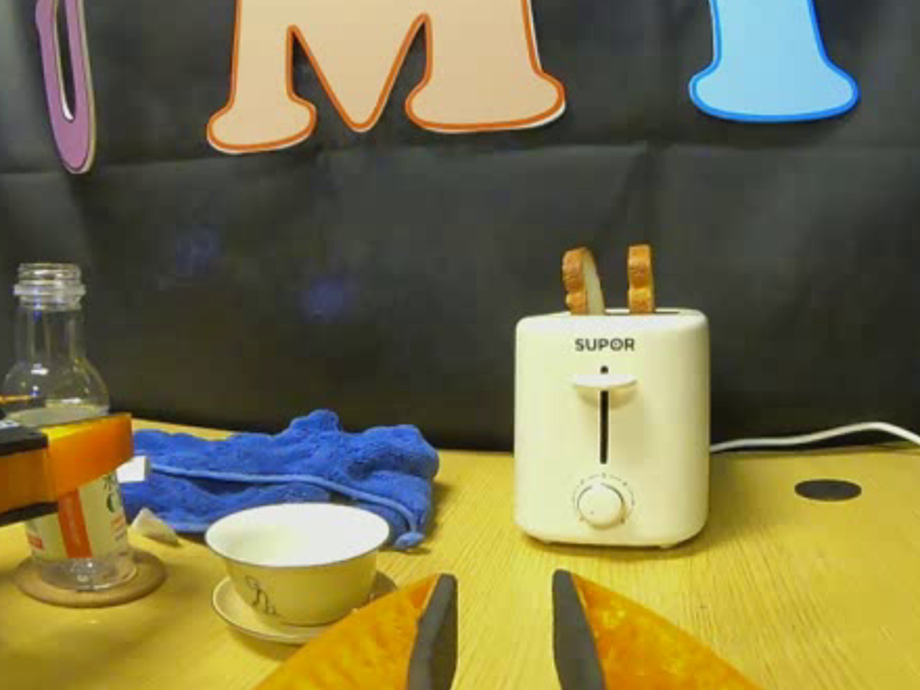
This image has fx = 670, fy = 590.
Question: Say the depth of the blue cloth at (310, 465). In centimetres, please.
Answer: 43.4 centimetres

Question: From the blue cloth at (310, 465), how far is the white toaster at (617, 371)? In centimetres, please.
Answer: 22.3 centimetres

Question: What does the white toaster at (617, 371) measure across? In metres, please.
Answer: 0.124 metres

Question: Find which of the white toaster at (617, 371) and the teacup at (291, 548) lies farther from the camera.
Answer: The white toaster

